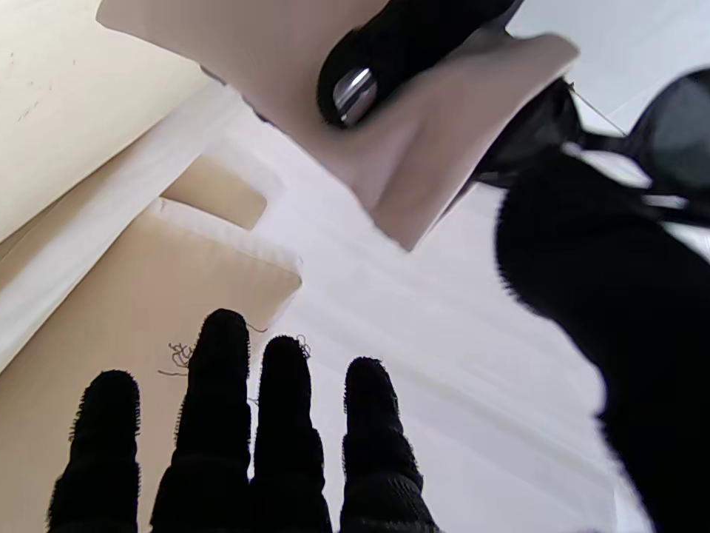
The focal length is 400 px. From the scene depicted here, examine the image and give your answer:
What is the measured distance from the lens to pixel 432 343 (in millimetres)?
579

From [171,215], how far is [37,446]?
27.0 centimetres

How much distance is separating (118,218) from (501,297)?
0.55m

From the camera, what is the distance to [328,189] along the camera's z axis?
2.038 feet

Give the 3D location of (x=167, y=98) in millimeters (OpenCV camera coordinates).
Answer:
(-234, -211, 477)

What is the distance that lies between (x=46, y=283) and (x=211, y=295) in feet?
0.54

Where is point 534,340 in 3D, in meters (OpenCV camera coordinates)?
(0.262, 0.110, 0.637)

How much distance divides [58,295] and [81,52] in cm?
22.7

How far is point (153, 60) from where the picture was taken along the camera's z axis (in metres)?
0.40

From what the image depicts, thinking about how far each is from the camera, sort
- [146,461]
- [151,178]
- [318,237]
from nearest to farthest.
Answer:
[146,461] → [151,178] → [318,237]

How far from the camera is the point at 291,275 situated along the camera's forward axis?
517 mm

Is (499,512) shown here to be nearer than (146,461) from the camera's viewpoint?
No

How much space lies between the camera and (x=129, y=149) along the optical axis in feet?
1.52

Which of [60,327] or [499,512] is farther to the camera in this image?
[499,512]

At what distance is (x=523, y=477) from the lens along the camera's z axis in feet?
1.75

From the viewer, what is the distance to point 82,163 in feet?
1.29

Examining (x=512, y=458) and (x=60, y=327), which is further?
(x=512, y=458)

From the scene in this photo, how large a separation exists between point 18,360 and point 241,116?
432mm

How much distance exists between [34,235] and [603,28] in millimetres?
1259

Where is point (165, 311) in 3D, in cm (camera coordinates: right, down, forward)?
(-21.0, 4.9, 42.4)

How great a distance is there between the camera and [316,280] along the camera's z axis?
55.1 centimetres

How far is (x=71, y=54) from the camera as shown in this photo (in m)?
0.29

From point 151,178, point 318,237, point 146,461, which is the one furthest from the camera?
point 318,237
